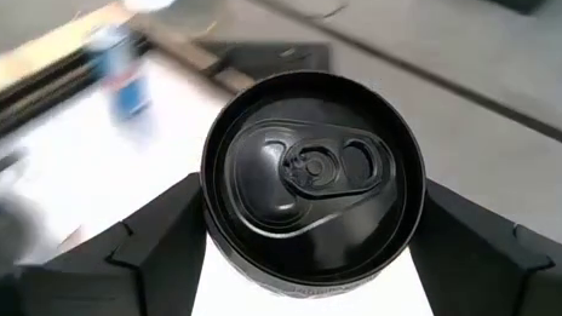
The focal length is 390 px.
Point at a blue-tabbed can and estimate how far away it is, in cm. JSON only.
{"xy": [110, 47], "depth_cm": 50.2}
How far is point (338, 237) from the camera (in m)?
0.095
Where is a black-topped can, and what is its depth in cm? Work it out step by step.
Position in the image: (311, 170)
Edge pixels: (205, 196), (422, 171)
Span in the image = √((422 - 205)² + (196 - 171)²) = 218 px
Physical span ≈ 5.4 cm
Distance from the camera = focal length × physical span / span in the image = 390 × 5.4 / 218 = 9.7 cm
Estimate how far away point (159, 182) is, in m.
0.526
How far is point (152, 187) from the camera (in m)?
0.521
